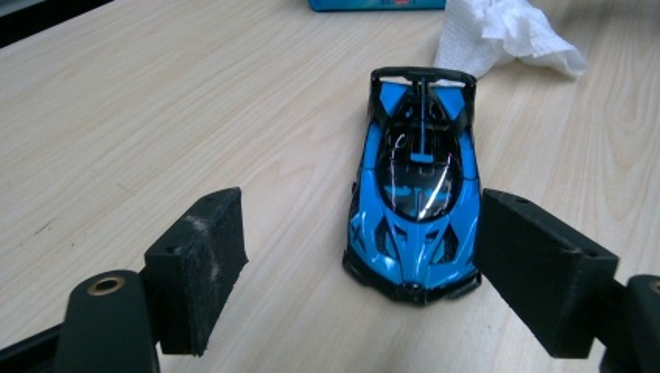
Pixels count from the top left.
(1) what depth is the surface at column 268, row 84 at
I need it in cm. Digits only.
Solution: 28.0
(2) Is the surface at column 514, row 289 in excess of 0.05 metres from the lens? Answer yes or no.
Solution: yes
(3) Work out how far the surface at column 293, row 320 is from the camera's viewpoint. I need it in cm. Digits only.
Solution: 15.9
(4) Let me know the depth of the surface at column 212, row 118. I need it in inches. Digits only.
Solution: 10.1
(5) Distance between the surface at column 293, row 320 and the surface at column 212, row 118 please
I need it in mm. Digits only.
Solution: 166
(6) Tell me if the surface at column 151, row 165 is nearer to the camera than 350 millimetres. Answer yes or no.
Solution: yes
